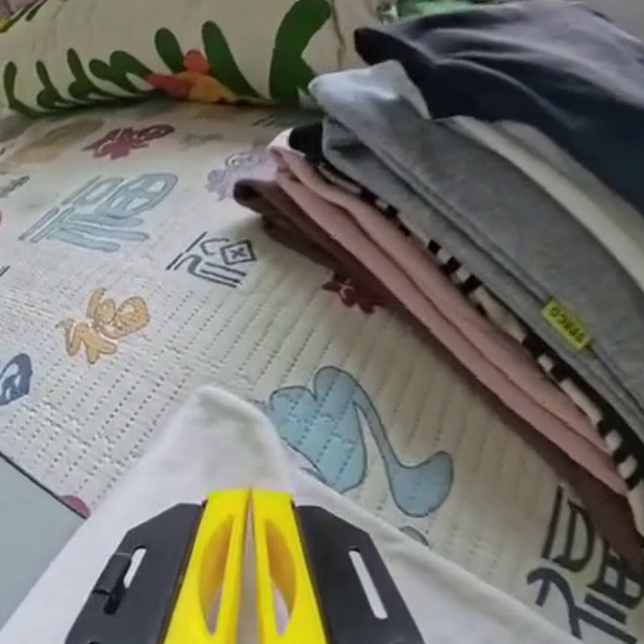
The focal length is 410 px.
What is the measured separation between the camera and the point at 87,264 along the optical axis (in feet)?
1.562

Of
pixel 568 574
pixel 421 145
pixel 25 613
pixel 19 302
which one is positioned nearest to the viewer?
pixel 25 613

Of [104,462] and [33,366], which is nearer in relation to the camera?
[104,462]

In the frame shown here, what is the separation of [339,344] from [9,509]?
12.81 inches

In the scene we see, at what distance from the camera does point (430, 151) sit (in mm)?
349

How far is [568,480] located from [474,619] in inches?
6.08

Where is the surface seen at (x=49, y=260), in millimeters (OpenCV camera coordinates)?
(-352, -110, 491)

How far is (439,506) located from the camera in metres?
0.291

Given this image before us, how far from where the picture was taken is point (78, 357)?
370 millimetres

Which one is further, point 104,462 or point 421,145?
point 421,145

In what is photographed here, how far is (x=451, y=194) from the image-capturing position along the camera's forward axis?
0.346 m

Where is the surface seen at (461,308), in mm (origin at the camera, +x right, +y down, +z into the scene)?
(122, -17, 368)

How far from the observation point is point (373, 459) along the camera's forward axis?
1.028 feet

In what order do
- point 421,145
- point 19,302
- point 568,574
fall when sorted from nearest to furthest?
point 568,574
point 421,145
point 19,302

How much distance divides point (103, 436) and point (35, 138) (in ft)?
3.359

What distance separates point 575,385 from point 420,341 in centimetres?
14.9

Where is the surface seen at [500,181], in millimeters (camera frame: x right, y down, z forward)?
(139, -118, 319)

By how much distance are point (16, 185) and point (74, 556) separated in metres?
0.802

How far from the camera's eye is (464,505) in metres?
0.293

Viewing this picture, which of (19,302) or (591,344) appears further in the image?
(19,302)

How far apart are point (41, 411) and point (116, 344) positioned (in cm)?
10.0

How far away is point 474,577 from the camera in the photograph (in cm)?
25.0

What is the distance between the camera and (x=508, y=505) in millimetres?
297
